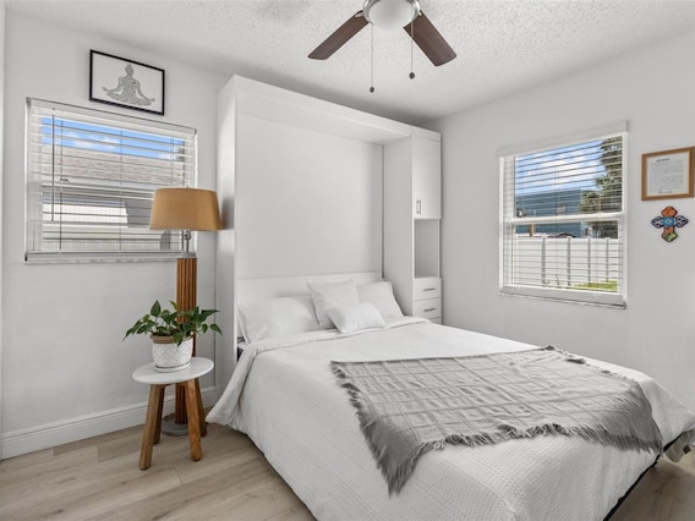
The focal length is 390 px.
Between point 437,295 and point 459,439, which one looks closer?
point 459,439

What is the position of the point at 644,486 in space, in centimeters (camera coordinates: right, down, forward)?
(154, 117, 203)

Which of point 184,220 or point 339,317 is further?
point 339,317

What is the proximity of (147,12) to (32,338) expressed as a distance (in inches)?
81.5

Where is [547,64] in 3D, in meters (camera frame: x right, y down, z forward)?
(1.46, -1.43, 2.86)

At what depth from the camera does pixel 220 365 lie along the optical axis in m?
2.97

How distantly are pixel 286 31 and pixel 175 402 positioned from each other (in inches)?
102

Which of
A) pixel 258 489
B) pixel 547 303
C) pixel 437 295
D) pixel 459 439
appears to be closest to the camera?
pixel 459 439

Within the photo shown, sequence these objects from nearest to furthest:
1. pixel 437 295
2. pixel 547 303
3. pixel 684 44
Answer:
pixel 684 44
pixel 547 303
pixel 437 295

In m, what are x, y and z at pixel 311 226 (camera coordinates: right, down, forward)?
(-0.32, -0.30, 3.53)

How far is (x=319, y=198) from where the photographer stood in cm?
358

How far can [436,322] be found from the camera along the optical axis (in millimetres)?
3977

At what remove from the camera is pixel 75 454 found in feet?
7.74

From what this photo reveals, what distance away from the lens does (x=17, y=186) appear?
7.75ft

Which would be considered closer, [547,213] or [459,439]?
[459,439]

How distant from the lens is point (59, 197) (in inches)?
98.7

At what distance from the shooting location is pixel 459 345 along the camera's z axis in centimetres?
261

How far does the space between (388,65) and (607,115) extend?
5.31 feet

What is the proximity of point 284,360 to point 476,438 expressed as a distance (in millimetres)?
1272

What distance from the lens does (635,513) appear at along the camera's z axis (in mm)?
1820

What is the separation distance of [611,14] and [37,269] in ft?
12.2

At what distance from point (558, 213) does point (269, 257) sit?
2398 millimetres

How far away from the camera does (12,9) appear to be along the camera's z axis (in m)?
2.29
